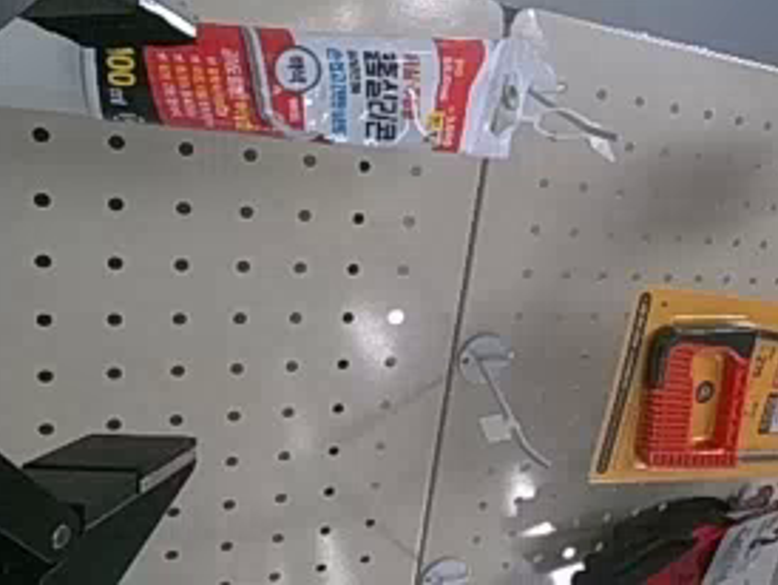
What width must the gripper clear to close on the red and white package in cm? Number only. 3.7
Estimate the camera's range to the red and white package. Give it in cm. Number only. 20.7
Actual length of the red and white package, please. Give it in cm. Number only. 15.3
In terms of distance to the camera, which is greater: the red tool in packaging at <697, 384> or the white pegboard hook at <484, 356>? red tool in packaging
